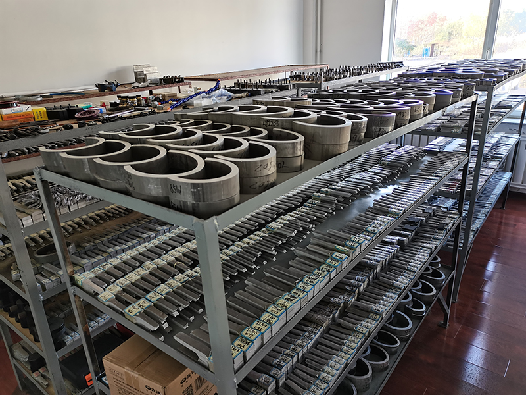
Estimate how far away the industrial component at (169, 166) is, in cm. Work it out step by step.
Opposite edges: (127, 189), (204, 161)
Real span ≈ 18.8 cm
Apparent span = √((204 - 127)² + (189 - 161)²) = 82 px
Focal length ≈ 390 px
Depth = focal length · real span / apparent span = 390 · 18.8 / 82 = 89.4 cm
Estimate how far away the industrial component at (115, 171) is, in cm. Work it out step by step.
Opposite edges: (95, 177), (166, 151)
Real span ≈ 19.4 cm
Apparent span = √((166 - 95)² + (177 - 151)²) = 76 px
Depth = focal length · real span / apparent span = 390 · 19.4 / 76 = 99.6 cm
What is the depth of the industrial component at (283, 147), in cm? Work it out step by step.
Opposite edges: (246, 138), (304, 138)
Real span ≈ 16.4 cm
Apparent span = 304 - 246 = 58 px
Depth = focal length · real span / apparent span = 390 · 16.4 / 58 = 110.3 cm
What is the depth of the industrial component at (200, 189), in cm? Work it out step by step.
Opposite edges: (167, 188), (239, 188)
Real span ≈ 15.1 cm
Apparent span = 239 - 167 = 72 px
Depth = focal length · real span / apparent span = 390 · 15.1 / 72 = 81.8 cm
